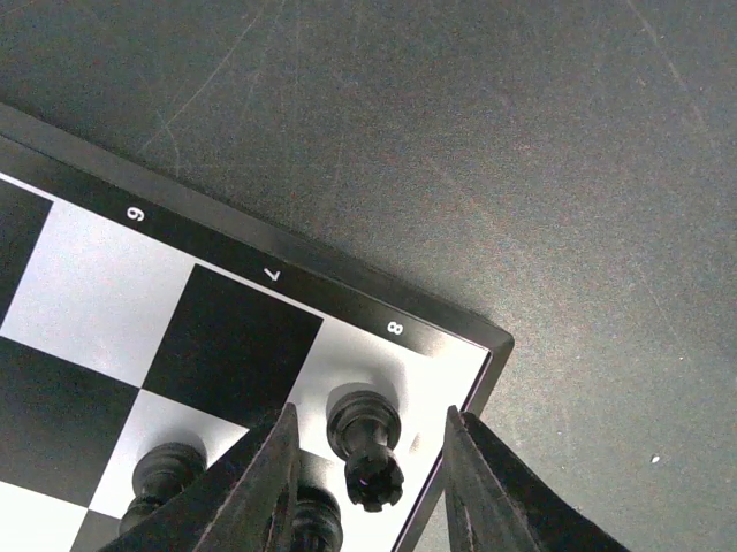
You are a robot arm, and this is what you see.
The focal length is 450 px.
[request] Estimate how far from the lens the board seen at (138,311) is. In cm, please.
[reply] 10.0
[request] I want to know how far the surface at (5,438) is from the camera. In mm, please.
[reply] 99
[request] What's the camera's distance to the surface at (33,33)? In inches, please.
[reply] 4.1
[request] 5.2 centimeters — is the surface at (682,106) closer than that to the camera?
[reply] no
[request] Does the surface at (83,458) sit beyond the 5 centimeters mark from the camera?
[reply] yes
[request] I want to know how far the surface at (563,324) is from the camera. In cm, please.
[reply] 13.0
